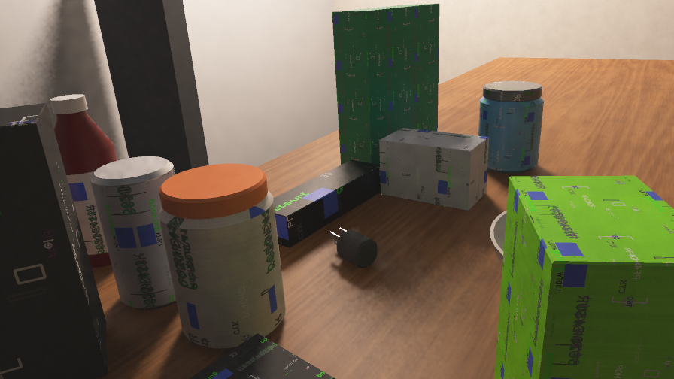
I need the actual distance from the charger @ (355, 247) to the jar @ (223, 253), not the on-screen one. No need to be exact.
6 inches.
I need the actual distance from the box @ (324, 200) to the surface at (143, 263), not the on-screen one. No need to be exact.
8 inches.
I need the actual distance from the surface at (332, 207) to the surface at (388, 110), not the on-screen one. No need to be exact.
7 inches.
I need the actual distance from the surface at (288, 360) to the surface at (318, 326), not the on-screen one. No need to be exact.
3 inches.
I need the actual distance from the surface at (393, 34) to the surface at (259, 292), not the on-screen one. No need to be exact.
17 inches.
